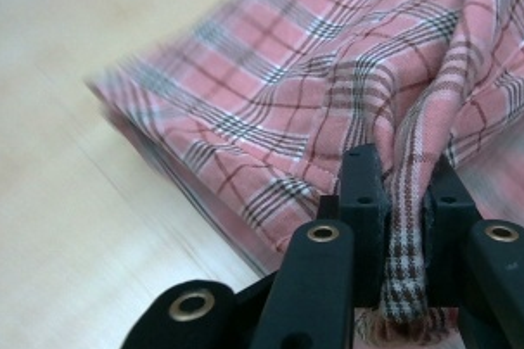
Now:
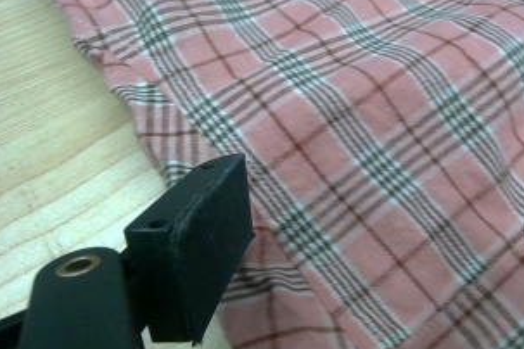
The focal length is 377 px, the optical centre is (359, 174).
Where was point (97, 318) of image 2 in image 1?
on the gripper
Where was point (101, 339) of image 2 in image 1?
on the gripper
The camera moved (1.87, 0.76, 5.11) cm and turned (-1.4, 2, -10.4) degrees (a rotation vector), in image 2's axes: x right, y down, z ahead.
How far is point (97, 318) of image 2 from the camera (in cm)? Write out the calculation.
Same point in image 1: it moves with the camera, so can't triangulate
Depth ≈ 5.3 cm
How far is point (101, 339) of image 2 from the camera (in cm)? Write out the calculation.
Same point in image 1: it moves with the camera, so can't triangulate
Depth ≈ 5.0 cm
